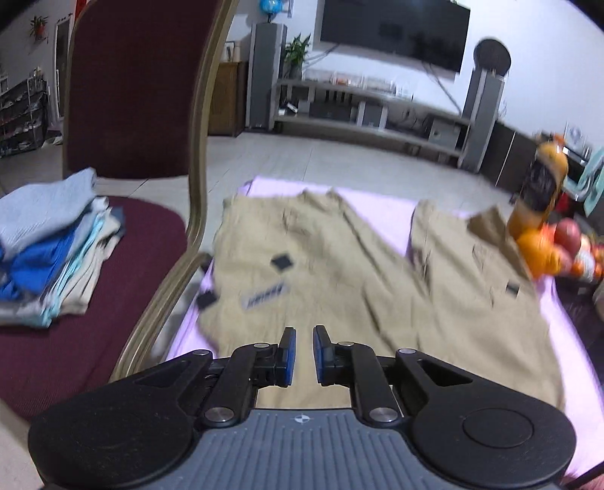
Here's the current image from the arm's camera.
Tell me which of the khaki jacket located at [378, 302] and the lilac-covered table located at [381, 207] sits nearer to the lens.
The khaki jacket is nearer the lens.
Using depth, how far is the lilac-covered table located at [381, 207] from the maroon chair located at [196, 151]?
It comes to 0.379 meters.
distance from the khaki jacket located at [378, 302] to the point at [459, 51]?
They're about 2.553 meters apart.
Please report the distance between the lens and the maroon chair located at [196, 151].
Roughly 0.390 meters.
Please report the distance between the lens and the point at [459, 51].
The point at [459, 51] sits about 1.557 meters away.
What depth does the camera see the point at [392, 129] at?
It's roughly 2.034 meters from the lens.
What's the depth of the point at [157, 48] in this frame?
0.306 meters or so.
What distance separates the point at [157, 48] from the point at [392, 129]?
It comes to 2.129 meters.
